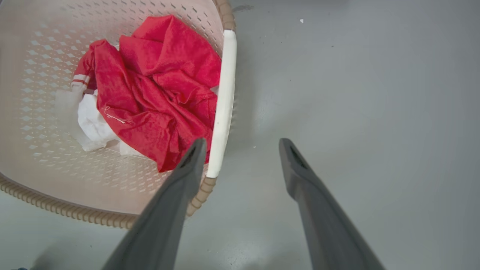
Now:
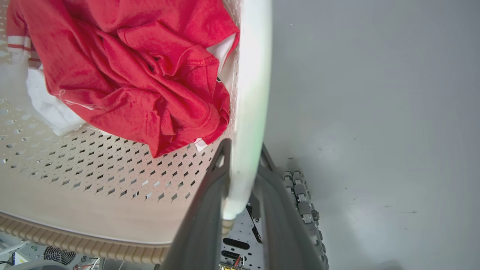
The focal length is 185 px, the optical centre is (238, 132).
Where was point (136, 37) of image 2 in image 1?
moved
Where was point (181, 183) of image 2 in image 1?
out of view
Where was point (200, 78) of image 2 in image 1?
moved
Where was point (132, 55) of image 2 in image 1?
moved
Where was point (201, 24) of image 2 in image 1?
moved
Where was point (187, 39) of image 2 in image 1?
moved
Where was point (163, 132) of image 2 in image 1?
moved
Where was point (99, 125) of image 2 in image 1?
moved
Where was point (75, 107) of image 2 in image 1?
moved
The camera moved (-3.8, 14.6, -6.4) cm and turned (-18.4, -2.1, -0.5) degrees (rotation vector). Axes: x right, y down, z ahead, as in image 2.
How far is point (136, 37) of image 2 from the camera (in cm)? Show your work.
Same point in image 1: it moved, so can't triangulate
Estimated depth ≈ 17.1 cm
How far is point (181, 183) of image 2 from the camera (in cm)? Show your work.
Same point in image 1: out of view, so can't triangulate
Estimated depth ≈ 18.9 cm
